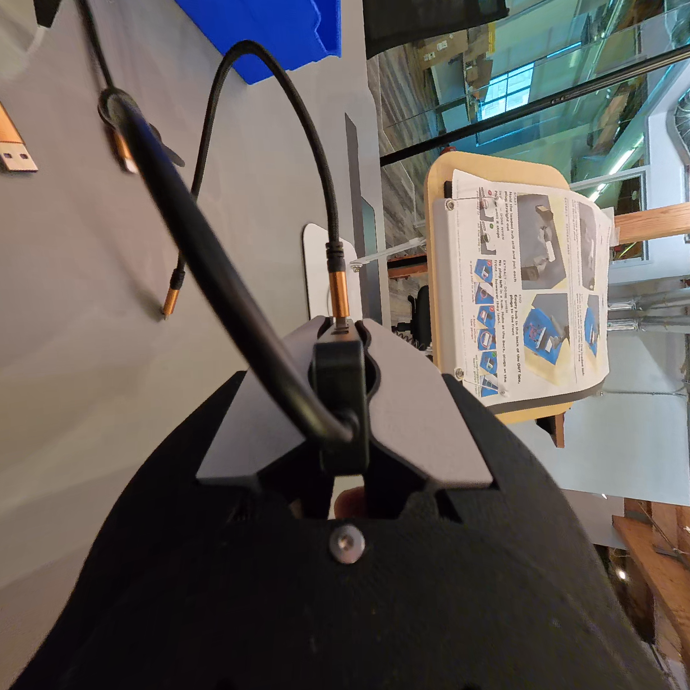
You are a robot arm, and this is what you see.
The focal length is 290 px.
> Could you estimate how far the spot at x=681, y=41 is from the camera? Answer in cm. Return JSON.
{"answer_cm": 215.4}
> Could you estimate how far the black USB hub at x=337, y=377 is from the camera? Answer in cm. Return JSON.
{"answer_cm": 6.6}
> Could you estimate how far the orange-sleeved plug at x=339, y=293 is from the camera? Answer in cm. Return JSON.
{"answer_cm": 11.3}
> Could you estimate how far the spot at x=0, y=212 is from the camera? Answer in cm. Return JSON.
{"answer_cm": 14.2}
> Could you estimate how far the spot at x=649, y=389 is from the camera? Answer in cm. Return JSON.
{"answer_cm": 354.4}
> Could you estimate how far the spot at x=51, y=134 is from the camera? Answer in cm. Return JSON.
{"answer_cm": 16.1}
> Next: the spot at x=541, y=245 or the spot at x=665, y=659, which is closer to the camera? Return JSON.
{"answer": "spot at x=541, y=245"}
